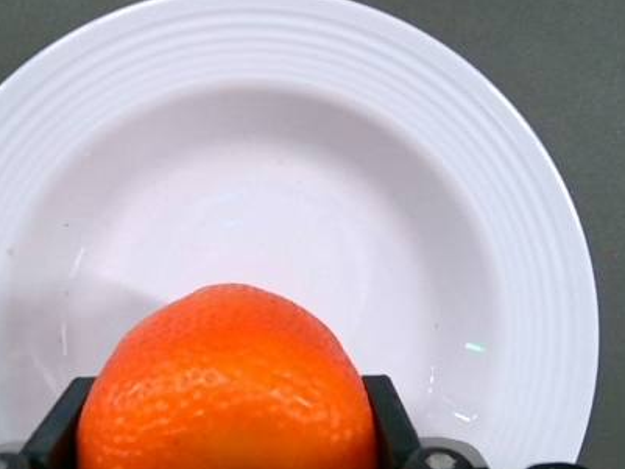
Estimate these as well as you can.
Input: how far away is the orange at 228,427 from the camera in this shot
Tell me briefly.
Output: The z-distance from the camera to the orange at 228,427 is 11.6cm.
Input: Between the orange at 228,427 and the plate at 237,131, what's the distance? Tell me briefly.
Output: The estimated distance from the plate at 237,131 to the orange at 228,427 is 11.0cm.
Input: Kindly provide the distance between point 167,245 and point 568,141. Tell me briefly.
Output: From point 167,245 to point 568,141 it is 15.2cm.
Input: Check whether the distance from the camera to the plate at 237,131 is below 11cm. Yes or no?
Output: no
Input: Seen from the camera, which is farther off, point 568,141 or point 97,53? Tell me briefly.
Output: Measured from the camera, the farther of point 568,141 and point 97,53 is point 568,141.
